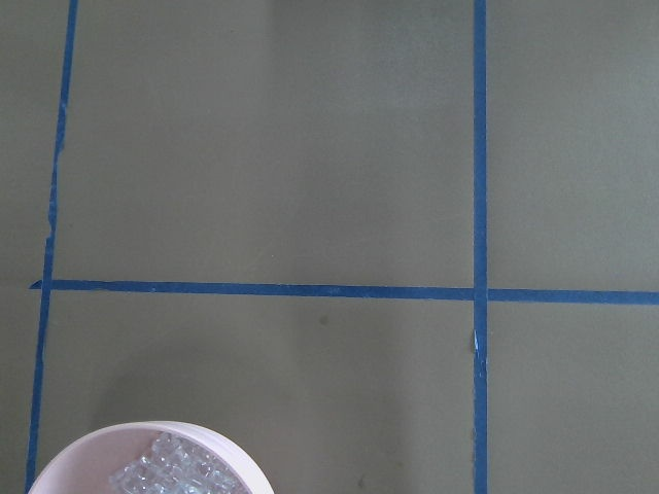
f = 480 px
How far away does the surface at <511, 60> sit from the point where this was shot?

40.7 cm.

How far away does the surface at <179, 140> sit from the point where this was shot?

45.3 cm.

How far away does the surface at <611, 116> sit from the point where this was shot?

38.8 cm.

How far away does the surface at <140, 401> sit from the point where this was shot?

43.3 cm.

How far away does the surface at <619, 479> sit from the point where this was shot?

36.1 cm.

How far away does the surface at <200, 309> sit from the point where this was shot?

43.3 cm.

